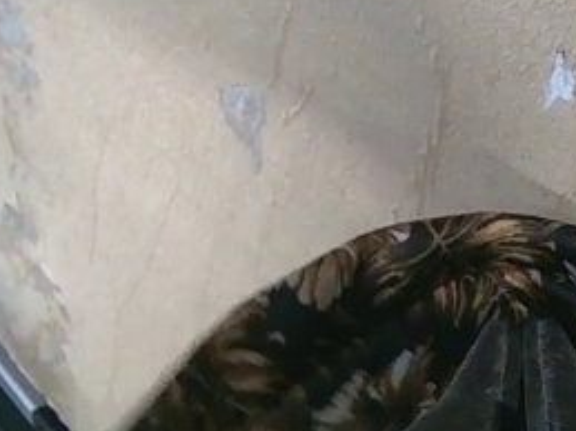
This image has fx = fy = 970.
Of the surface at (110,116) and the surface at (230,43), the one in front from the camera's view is the surface at (230,43).
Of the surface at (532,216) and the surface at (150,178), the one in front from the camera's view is the surface at (532,216).
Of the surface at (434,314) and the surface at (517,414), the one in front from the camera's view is the surface at (517,414).
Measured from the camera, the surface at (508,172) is 5.7 in away.
